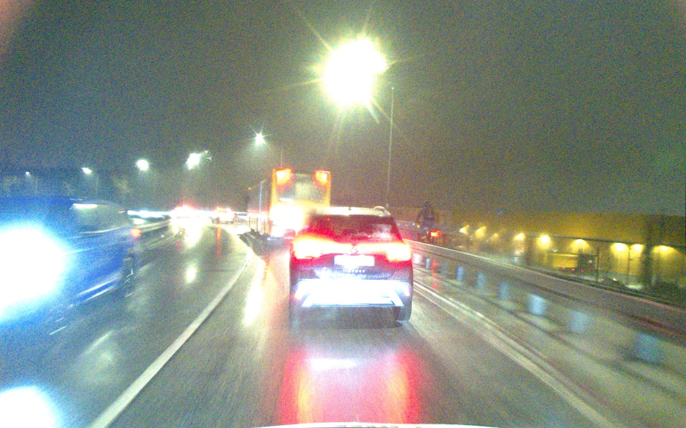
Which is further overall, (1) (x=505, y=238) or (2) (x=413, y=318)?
(1) (x=505, y=238)

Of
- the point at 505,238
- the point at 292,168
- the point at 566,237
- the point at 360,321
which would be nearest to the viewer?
the point at 360,321

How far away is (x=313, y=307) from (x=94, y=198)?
4.11 m

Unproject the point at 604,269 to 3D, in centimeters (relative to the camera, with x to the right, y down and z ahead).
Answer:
(523, 116, 1182)

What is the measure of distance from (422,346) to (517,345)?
107 centimetres

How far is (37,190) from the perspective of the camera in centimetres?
810

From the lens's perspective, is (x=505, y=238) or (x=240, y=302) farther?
(x=505, y=238)

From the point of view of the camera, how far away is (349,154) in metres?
7.10

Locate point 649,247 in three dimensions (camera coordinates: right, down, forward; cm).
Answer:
(536, 63, 1030)

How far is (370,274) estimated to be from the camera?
7001mm

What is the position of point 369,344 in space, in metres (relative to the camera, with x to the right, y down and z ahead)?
(0.25, 1.53, 6.87)

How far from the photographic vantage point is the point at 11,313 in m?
6.42

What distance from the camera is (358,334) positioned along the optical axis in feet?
22.7

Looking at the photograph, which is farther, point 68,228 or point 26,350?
point 68,228

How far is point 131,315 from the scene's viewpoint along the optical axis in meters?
8.23

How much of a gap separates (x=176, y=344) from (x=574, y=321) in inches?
190

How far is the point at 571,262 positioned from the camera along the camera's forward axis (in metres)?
13.1

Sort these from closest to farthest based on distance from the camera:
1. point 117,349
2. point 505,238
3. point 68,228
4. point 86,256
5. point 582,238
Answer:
point 117,349 < point 86,256 < point 68,228 < point 582,238 < point 505,238

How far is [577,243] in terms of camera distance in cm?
1289

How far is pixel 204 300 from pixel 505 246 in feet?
33.8

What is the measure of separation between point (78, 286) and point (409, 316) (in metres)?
4.17

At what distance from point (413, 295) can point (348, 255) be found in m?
0.93

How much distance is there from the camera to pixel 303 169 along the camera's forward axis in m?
23.0
